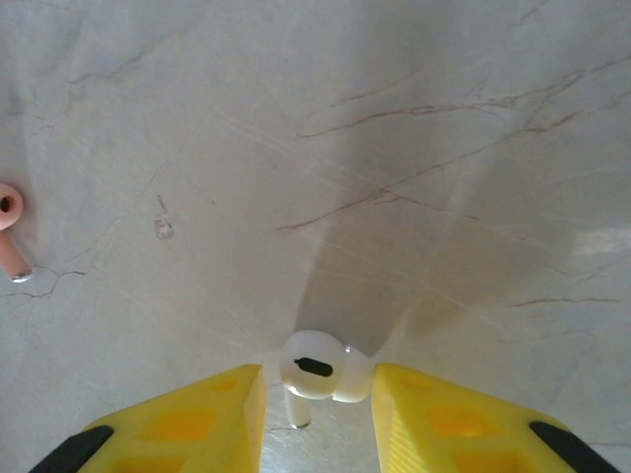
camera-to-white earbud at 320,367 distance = 8.8 cm
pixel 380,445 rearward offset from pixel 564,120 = 2.1 cm
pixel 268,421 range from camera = 11.6 cm
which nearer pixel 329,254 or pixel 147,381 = pixel 329,254
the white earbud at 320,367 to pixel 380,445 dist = 2.1 cm
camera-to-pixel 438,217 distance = 7.6 cm
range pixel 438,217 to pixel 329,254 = 2.5 cm
